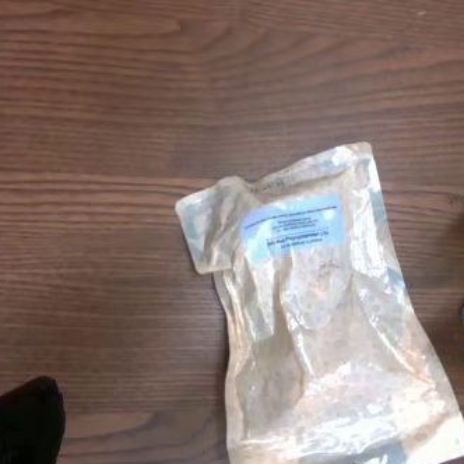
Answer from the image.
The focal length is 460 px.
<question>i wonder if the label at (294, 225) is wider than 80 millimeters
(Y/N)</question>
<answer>N</answer>
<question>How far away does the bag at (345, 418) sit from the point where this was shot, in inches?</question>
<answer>11.7 inches</answer>
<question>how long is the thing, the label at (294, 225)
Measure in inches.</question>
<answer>2.8 inches</answer>
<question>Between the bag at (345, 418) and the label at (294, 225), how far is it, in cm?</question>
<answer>13.2 centimeters</answer>
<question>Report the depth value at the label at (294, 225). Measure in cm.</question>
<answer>30.6 centimeters</answer>
